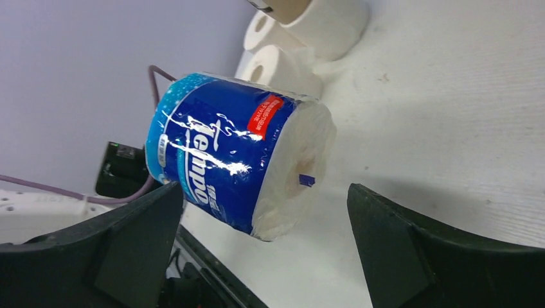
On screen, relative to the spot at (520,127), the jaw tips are lower.
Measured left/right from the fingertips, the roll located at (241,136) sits 1.4 centimeters left.
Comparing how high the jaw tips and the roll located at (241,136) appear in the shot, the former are lower.
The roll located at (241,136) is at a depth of 16.4 centimeters.
